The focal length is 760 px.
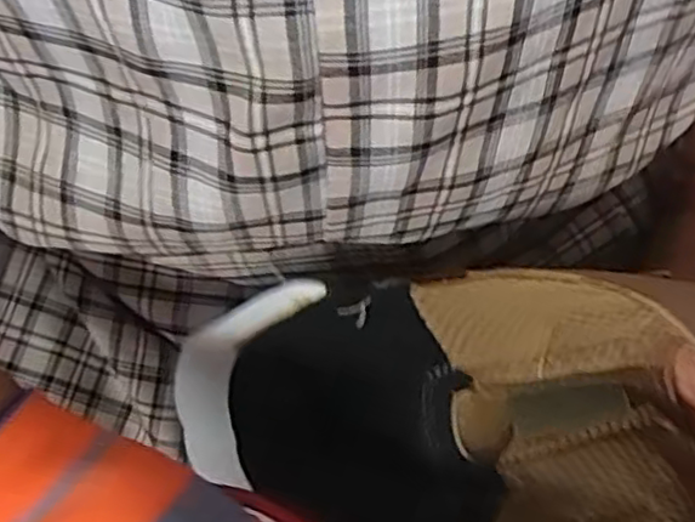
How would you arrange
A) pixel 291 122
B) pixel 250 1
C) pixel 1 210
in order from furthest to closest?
pixel 1 210, pixel 291 122, pixel 250 1

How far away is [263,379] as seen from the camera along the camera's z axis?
0.337 meters

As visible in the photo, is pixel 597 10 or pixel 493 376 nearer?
pixel 597 10

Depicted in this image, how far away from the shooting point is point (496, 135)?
8.59 inches

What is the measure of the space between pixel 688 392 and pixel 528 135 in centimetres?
18.1

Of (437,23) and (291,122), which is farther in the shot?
(291,122)

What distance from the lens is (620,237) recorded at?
354 millimetres

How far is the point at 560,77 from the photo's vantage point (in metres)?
0.208

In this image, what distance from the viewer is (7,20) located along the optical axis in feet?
0.695

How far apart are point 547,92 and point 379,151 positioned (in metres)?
0.050

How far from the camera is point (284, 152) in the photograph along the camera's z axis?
0.210 metres

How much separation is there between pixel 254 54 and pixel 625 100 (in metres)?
0.120

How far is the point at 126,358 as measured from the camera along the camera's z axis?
36.8 cm

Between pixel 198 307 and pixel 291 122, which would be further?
pixel 198 307

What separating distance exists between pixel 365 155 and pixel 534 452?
6.78 inches

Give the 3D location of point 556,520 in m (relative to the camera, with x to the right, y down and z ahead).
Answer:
(0.085, 0.105, 0.305)

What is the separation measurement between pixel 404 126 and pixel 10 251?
25.8 cm

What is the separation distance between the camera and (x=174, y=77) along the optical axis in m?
0.202

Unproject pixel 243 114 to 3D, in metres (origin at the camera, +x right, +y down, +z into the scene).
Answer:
(-0.026, -0.038, 0.199)

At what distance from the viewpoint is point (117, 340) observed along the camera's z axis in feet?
1.207

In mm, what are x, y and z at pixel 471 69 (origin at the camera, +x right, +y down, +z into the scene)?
(31, -48, 189)

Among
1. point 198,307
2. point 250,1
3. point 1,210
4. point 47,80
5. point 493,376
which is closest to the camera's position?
point 250,1

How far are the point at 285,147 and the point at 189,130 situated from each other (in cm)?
2.9
